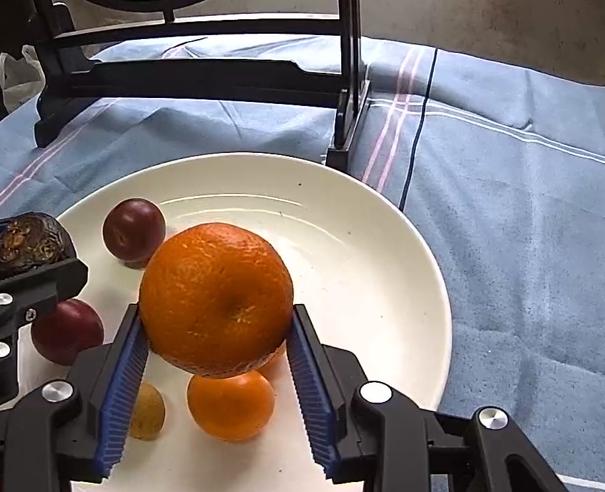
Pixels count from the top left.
Straight-line distance, the small yellow-brown fruit near column 147, row 410 to the black stand near column 196, row 73, in millimeters? Answer: 316
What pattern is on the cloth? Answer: The cloth has thin pink, white and dark stripes.
Report the depth value at the dark red plum near column 135, row 230. Report lengths in millimeters. Answer: 232
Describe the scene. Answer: A gripper with ribbed fingers is holding a round orange citrus fruit above a plate. Other small round fruits lie on the plate, and a dark wrinkled item is at the left. The plate rests on a striped cloth, with a black stand behind it.
Based on this photo, what's the distance between the dark brown wrinkled fruit near column 31, row 248 and the spot at pixel column 225, row 142, in millimeters? Answer: 247
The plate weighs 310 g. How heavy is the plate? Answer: 310 g
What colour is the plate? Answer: Creamy white
